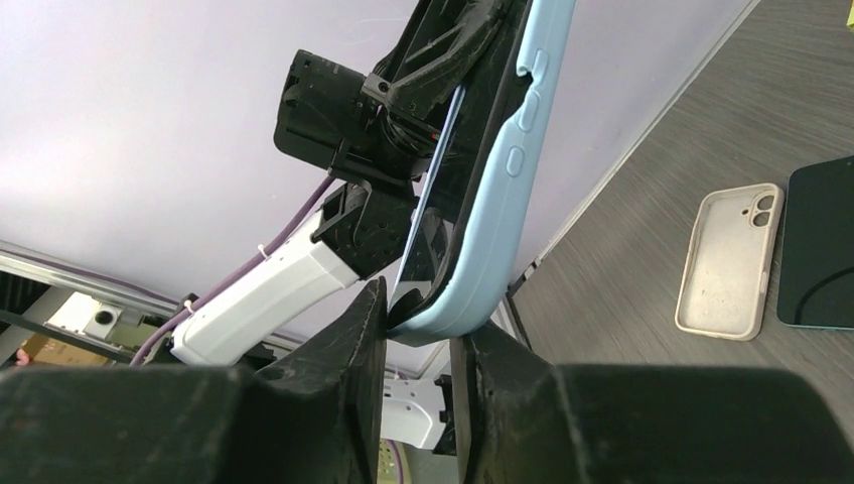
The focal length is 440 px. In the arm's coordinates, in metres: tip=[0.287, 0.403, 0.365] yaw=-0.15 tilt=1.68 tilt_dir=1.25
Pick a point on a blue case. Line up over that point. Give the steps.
Blue case: pixel (463, 307)
Where the gripper would land: below the image
Error right in the image ≈ 0.035 m
Error up in the image ≈ -0.039 m, ignoring height (the point only appears above the landing spot because of the viewpoint)
Image right, in the arm's axes = (cos(yaw), sin(yaw)) = (cos(-0.15), sin(-0.15)) = (0.989, -0.149)
Image up, in the arm's axes = (-sin(yaw), cos(yaw)) = (0.149, 0.989)
Move = error right × image right + error up × image up = 0.035 × (0.989, -0.149) + (-0.039) × (0.149, 0.989) = (0.029, -0.044) m
Target = tip + move = (0.287, 0.403) + (0.029, -0.044) = (0.316, 0.359) m
Distance to move = √(0.029² + (-0.044)²) = 0.053 m
Lined up before the move (within 0.02 m)? 0.053 ≥ 0.02, so no
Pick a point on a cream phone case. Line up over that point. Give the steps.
Cream phone case: pixel (730, 249)
Where the gripper would land: below the image
Error right in the image ≈ 0.026 m
Error up in the image ≈ 0.217 m
Image right, in the arm's axes = (cos(yaw), sin(yaw)) = (cos(-0.15), sin(-0.15)) = (0.989, -0.149)
Image up, in the arm's axes = (-sin(yaw), cos(yaw)) = (0.149, 0.989)
Move = error right × image right + error up × image up = 0.026 × (0.989, -0.149) + 0.217 × (0.149, 0.989) = (0.058, 0.211) m
Target = tip + move = (0.287, 0.403) + (0.058, 0.211) = (0.345, 0.614) m
Distance to move = √(0.058² + 0.211²) = 0.219 m
Lined up before the move (within 0.02 m)? 0.219 ≥ 0.02, so no
